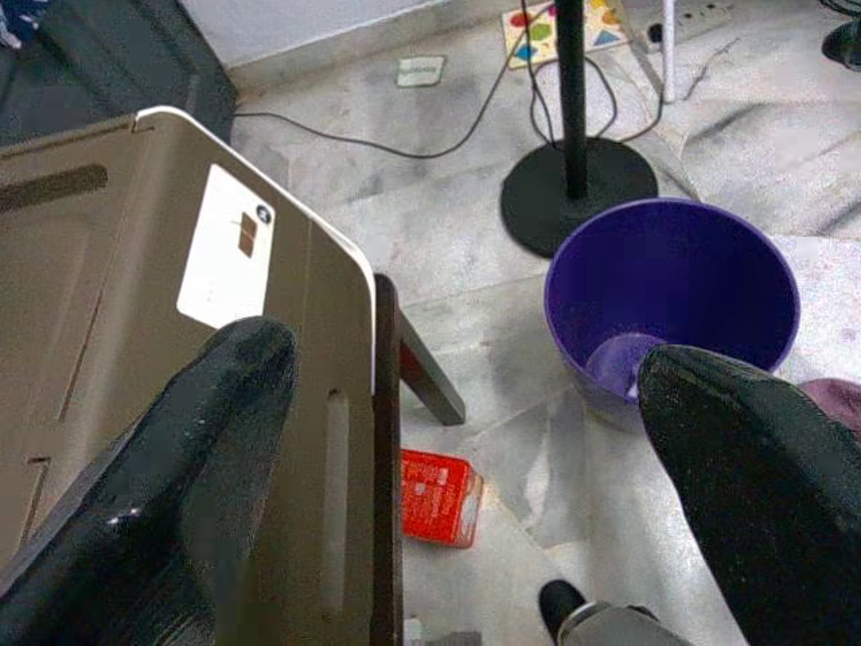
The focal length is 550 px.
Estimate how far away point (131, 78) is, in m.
1.00
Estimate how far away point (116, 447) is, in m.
0.06
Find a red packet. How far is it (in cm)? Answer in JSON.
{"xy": [437, 497], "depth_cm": 74.8}
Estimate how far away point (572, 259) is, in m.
0.69
